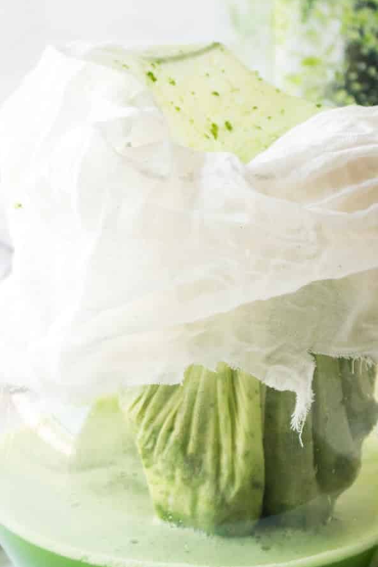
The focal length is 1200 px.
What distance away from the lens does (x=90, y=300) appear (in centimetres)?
42

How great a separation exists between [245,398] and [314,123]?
11cm

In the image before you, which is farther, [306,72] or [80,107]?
[306,72]

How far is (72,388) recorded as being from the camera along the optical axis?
433mm

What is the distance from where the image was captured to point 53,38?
135 centimetres

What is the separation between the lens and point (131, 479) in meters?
0.47

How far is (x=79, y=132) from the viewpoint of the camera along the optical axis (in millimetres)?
425

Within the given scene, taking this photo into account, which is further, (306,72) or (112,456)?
(306,72)

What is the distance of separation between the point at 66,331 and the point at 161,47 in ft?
0.42

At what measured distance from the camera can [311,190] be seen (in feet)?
1.42

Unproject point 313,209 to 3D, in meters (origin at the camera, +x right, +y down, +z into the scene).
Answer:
(0.04, -0.03, 0.42)

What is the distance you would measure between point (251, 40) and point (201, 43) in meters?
0.36

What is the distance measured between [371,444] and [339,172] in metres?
0.11

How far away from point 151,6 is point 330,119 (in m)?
0.91

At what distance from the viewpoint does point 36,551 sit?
477mm

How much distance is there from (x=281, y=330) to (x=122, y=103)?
10cm

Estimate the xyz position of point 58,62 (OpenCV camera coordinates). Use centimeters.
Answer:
(-5, -8, 46)

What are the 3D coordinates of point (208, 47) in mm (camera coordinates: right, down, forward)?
(8, -96, 494)

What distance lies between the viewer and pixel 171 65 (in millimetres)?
475

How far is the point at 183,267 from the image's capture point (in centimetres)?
42

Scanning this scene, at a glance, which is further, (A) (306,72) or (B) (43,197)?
(A) (306,72)
